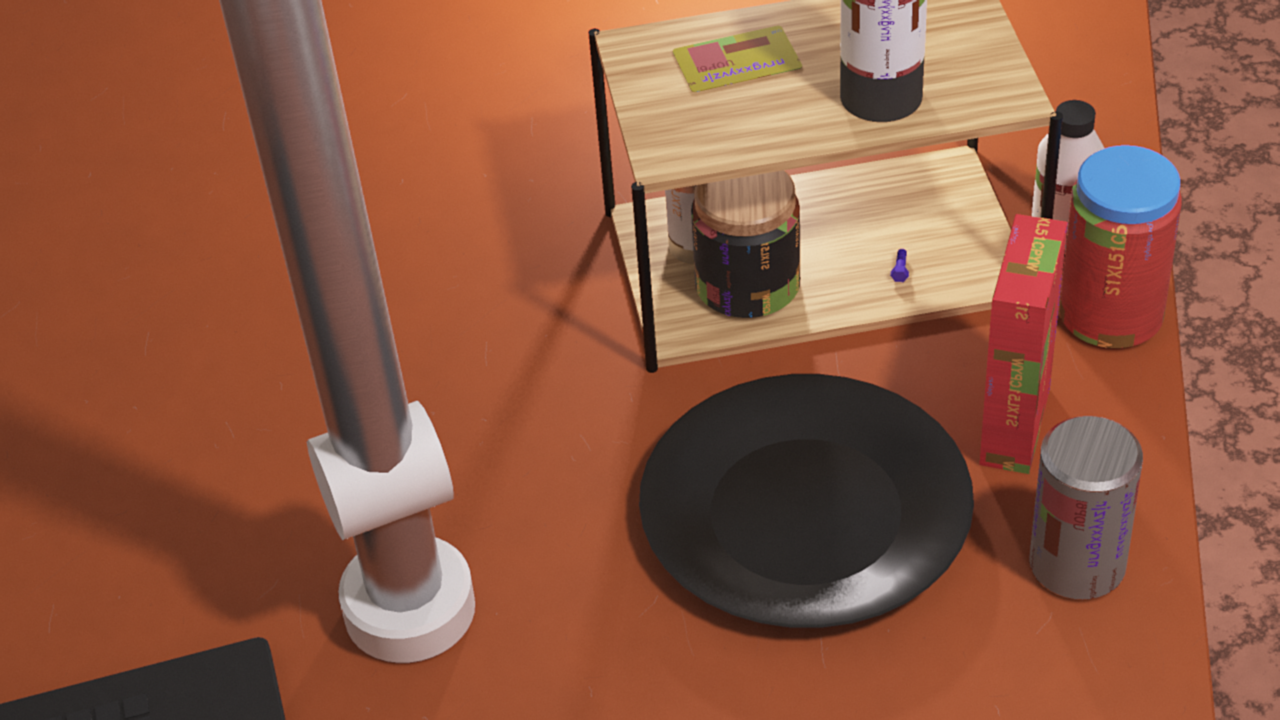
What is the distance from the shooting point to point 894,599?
1.53 m

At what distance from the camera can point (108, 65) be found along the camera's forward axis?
2021mm

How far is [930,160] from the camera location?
185.5 cm

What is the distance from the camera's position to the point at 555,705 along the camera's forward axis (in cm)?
150.8

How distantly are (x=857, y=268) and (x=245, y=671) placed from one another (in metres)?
0.58

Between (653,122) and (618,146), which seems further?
(618,146)

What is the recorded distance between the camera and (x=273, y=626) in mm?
1568

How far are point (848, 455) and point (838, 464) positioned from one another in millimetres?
11

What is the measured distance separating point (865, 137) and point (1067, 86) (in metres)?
0.38

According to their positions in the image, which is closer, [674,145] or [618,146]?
[674,145]

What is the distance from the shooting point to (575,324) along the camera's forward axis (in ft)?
5.77

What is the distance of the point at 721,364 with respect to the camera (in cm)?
171.9

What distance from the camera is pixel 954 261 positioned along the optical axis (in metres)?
1.77

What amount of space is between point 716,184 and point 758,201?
0.123 ft

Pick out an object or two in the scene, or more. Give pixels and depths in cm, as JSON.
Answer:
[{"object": "box", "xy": [1022, 342], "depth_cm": 153.2}, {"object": "card", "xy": [737, 58], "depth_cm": 167.8}]

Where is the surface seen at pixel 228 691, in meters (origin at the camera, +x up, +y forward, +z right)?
(-0.223, 1.517, -0.277)

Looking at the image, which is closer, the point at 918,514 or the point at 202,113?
the point at 918,514

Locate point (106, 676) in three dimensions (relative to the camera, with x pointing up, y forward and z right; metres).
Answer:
(-0.215, 1.532, -0.363)
